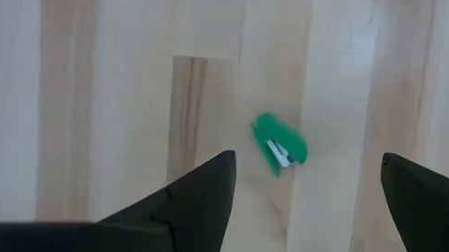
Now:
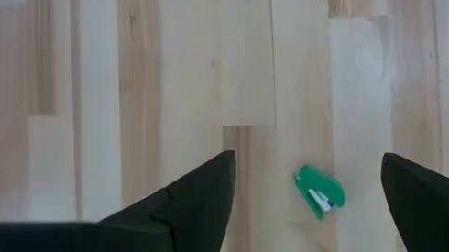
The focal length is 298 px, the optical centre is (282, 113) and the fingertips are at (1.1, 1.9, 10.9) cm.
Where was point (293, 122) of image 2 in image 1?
[260, 61]
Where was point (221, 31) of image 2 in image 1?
out of view
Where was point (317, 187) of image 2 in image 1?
[276, 139]
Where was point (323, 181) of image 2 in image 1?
[284, 133]
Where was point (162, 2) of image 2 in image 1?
out of view
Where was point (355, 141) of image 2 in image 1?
[327, 92]
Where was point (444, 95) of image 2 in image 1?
[433, 55]
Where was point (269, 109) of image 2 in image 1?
[233, 42]
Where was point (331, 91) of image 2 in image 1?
[309, 30]
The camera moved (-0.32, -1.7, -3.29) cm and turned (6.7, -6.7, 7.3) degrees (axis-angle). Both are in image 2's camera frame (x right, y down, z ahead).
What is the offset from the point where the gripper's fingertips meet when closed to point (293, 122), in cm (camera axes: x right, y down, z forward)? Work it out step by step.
In image 1: (260, 61)
Lens distortion: small
Corrected for the turn = (260, 61) rotated by (-6.7, 6.7, -7.3) degrees = (291, 97)
Parallax in y = 97 - 122 = -25 px
Pixels from centre = 97 - 113 = -16 px
Depth = (focal length × move down - pixels from centre × move ahead) / parallax = (298 × (-1.7) - (-16) × (-3.29)) / (-25) = (-506.6 - 52.64) / (-25) = -559.24 / (-25) = 22.4 cm
Right of the camera = (x - centre x) × depth / focal length = (293 - 282) × 22.4 / 298 = 0.8 cm
Down from the camera = (y - centre y) × depth / focal length = (122 - 113) × 22.4 / 298 = 0.7 cm
From the fingertips = (right, down, depth) - fingertips = (0.8, 0.7, 22.4) - (1.1, 1.9, 10.9) = (-0.3, -1.2, 11.5) cm
Between the fingers? no
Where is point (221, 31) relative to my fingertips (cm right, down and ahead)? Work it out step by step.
In image 1: out of view, so can't triangulate
Estimated depth ≈ 23.9 cm
Right of the camera = (x - centre x) × depth / focal length = (221 - 282) × 23.9 / 298 = -4.9 cm
Down from the camera = (y - centre y) × depth / focal length = (31 - 113) × 23.9 / 298 = -6.6 cm
From the fingertips = (right, down, depth) - fingertips = (-4.9, -6.6, 23.9) - (1.1, 1.9, 10.9) = (-6.0, -8.5, 13.0) cm
Between the fingers? no
